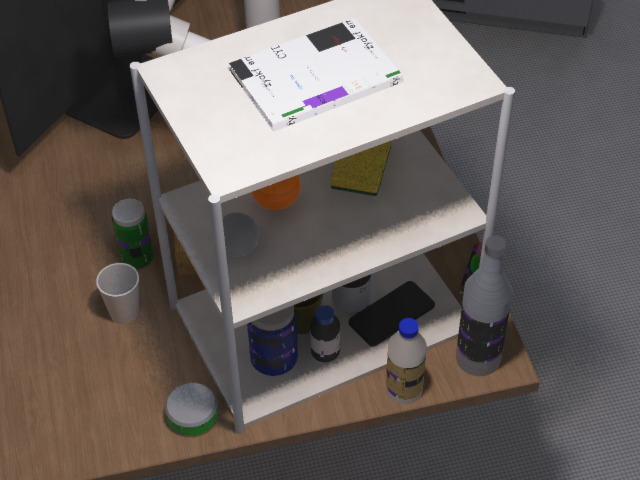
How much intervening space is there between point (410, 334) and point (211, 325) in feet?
1.275

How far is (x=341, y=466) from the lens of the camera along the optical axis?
2801 mm

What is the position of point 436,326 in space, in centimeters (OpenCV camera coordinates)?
(19.9, 14.7, 214.0)

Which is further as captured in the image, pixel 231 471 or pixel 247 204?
pixel 231 471

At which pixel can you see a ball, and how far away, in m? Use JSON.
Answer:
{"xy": [239, 234], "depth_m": 1.841}

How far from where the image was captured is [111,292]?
7.104ft

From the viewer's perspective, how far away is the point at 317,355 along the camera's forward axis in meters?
2.086

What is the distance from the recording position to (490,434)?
2.850m

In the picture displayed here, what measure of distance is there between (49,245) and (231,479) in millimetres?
781

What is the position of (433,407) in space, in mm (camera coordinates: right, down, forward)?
(186, 275, 2062)

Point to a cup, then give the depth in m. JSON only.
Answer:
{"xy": [120, 291], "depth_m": 2.176}

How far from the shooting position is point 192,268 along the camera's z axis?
87.51 inches

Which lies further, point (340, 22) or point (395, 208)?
point (395, 208)

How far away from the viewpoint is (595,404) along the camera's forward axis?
2899 millimetres

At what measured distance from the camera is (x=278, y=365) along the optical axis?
2.050 meters

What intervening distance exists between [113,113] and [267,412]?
768 mm

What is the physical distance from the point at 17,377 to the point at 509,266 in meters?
1.460

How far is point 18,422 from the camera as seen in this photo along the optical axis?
204.0cm

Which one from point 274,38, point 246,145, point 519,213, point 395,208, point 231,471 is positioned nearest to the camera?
point 246,145
